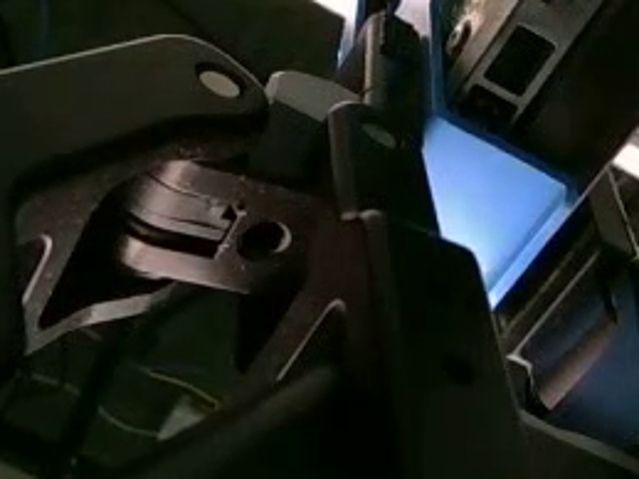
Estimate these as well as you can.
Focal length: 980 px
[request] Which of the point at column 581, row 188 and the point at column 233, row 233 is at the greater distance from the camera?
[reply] The point at column 581, row 188, by depth.
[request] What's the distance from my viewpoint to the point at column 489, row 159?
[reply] Roughly 130mm from the viewpoint.
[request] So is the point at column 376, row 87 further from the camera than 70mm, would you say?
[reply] Yes.
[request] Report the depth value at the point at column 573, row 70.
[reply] Roughly 126mm.
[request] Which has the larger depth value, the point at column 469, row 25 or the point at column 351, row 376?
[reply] It would be the point at column 469, row 25.
